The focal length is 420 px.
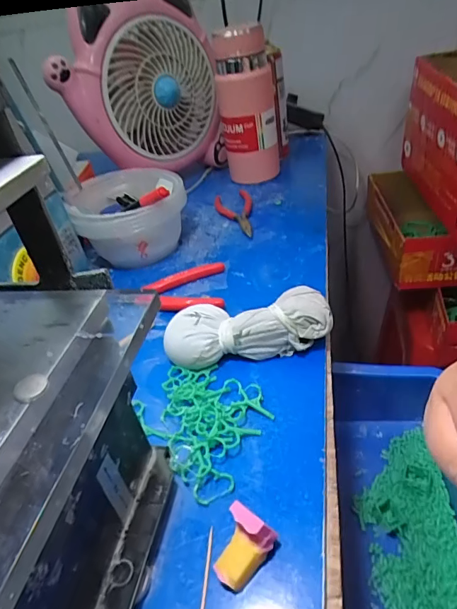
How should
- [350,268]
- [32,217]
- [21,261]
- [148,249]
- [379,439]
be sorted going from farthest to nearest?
[350,268] → [148,249] → [379,439] → [21,261] → [32,217]

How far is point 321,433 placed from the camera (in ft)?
0.963

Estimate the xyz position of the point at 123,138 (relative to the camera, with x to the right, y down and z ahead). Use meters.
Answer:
(-0.146, -0.232, 0.591)

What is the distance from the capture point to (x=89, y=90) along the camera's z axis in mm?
548

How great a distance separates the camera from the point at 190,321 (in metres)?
0.353

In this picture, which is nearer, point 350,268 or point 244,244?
point 244,244

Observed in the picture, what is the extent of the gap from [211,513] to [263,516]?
3.2 cm

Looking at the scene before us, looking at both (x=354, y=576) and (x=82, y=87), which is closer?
(x=354, y=576)

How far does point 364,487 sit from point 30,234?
36.3 cm

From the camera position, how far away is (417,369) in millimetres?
400

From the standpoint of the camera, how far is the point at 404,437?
1.394 feet

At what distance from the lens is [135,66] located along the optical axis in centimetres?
56.8

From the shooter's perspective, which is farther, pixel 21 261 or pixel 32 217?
pixel 21 261

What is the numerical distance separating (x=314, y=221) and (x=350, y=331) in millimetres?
602

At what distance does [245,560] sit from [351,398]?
0.238 m

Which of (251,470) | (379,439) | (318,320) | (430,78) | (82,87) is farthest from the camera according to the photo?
(430,78)

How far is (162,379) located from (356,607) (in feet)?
0.766

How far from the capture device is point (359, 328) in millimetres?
1066

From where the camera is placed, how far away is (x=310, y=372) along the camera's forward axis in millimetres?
336

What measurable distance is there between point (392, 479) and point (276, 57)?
565 millimetres

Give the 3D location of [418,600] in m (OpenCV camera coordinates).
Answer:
(0.147, 0.229, 0.328)

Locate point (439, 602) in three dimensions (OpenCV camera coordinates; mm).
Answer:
(162, 229, 326)

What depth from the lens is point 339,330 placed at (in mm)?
1056
